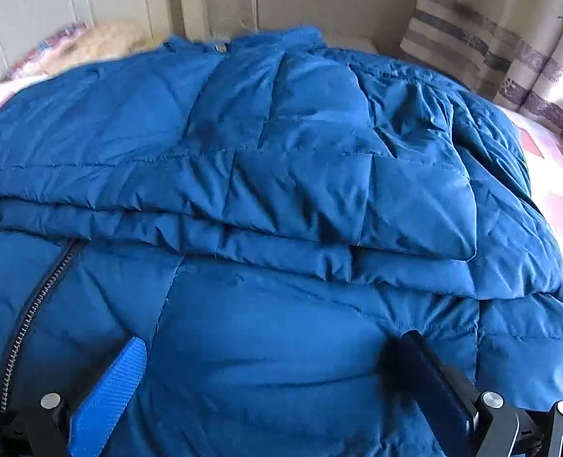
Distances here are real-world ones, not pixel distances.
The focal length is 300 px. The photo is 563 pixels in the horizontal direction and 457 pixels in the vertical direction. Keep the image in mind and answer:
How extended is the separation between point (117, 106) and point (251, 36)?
0.178 metres

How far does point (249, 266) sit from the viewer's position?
0.114 metres

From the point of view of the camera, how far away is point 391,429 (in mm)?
79

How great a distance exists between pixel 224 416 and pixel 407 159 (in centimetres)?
10.9

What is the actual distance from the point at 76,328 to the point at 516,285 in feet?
0.596

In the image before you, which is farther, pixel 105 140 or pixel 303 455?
pixel 105 140

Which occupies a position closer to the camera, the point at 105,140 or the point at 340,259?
the point at 340,259

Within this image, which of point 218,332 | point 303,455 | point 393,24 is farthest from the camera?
point 393,24

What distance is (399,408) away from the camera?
83mm

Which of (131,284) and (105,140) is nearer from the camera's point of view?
(131,284)

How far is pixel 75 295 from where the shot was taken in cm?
10.4

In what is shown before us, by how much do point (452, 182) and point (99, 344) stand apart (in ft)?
0.473

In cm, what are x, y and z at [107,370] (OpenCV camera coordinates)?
(-5.2, 4.1, 7.1)

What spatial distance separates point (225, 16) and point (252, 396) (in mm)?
1033

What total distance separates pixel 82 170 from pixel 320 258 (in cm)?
11.7

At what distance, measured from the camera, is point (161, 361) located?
9.3 cm

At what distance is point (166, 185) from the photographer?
0.110 metres

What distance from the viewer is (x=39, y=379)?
0.080 m

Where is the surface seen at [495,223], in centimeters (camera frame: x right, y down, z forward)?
(9.6, -0.4, 11.0)

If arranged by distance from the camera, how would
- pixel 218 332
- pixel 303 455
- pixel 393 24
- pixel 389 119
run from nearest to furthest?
pixel 303 455 → pixel 218 332 → pixel 389 119 → pixel 393 24

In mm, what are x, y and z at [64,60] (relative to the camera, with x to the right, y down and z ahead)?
(-608, -503, 591)

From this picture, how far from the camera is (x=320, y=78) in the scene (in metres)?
0.138

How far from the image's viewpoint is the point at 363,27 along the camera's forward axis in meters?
0.778
